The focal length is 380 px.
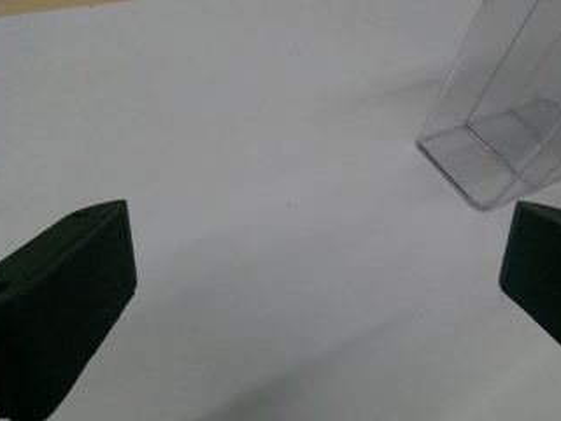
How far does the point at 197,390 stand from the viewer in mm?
138

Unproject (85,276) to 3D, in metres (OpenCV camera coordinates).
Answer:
(-0.037, 0.013, 0.073)

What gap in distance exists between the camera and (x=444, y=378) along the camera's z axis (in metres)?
0.15

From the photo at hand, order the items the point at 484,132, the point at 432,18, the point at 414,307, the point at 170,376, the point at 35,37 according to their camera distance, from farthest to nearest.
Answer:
the point at 432,18
the point at 35,37
the point at 484,132
the point at 414,307
the point at 170,376

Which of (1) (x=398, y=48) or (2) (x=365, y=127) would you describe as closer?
(2) (x=365, y=127)

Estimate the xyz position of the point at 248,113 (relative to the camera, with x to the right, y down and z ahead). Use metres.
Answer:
(-0.019, -0.059, 0.231)

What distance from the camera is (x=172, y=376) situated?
140 mm

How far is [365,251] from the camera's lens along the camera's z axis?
18.0 centimetres

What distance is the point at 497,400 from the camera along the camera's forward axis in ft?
0.47

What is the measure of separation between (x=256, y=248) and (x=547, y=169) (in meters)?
0.15

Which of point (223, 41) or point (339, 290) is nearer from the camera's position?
point (339, 290)

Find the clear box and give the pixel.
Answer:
(533, 114)

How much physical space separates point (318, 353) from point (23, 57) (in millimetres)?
252

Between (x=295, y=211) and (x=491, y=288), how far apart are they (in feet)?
0.33

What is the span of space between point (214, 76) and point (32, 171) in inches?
4.73

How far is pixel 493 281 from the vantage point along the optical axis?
17.6cm

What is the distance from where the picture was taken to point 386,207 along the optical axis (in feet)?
0.65

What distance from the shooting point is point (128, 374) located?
5.48 inches
